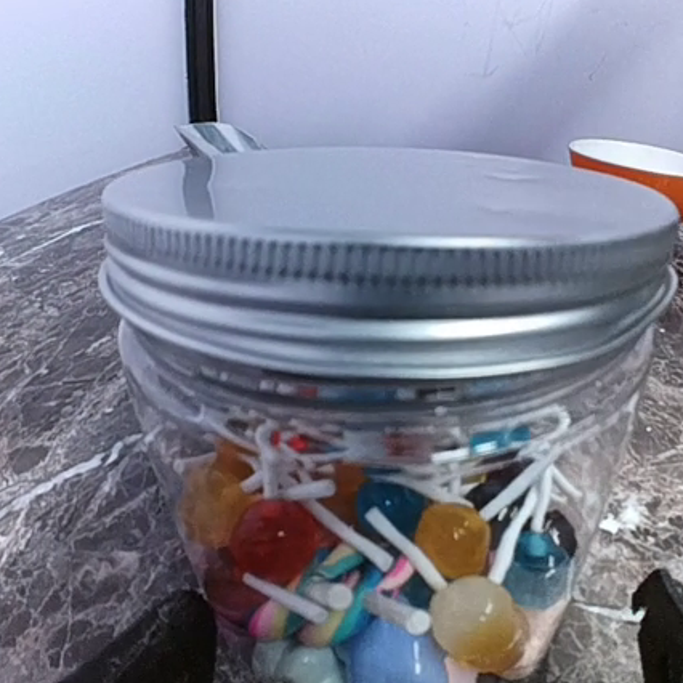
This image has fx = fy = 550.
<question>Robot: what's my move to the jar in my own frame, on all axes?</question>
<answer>left: 1 cm / up: 3 cm / back: 1 cm</answer>
